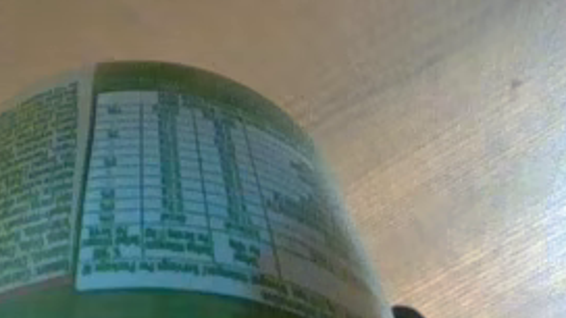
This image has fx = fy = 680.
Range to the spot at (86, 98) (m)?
It's about 0.083 m away.
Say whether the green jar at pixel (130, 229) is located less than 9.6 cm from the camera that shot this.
Yes.
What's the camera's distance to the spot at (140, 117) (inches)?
The spot at (140, 117) sits about 3.1 in away.
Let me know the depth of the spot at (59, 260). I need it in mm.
61 mm.
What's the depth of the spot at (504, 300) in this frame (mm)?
273 mm.
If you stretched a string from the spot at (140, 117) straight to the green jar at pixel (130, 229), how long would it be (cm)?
1.9 cm
